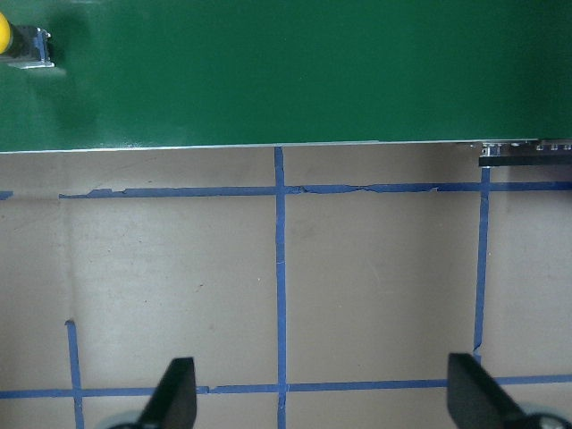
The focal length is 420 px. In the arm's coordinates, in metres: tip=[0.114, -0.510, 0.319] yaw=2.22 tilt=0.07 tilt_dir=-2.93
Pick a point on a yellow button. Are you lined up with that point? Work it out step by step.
Yellow button: at (4, 27)
Where the gripper would land: (291, 249)
Offset right in the picture ≈ -0.228 m
Offset up in the picture ≈ 0.203 m
Picture right, in the arm's axes = (cos(yaw), sin(yaw)) = (cos(2.22), sin(2.22)) = (-0.605, 0.797)
Picture up, in the arm's axes = (-sin(yaw), cos(yaw)) = (-0.797, -0.605)
Move = offset right × picture right + offset up × picture up = -0.228 × (-0.605, 0.797) + 0.203 × (-0.797, -0.605) = (-0.024, -0.305) m
New position = tip + move = (0.114, -0.510) + (-0.024, -0.305) = (0.090, -0.815) m
Distance to move = √((-0.024)² + (-0.305)²) = 0.306 m
Lined up (within 0.02 m)? 0.306 ≥ 0.02, so no
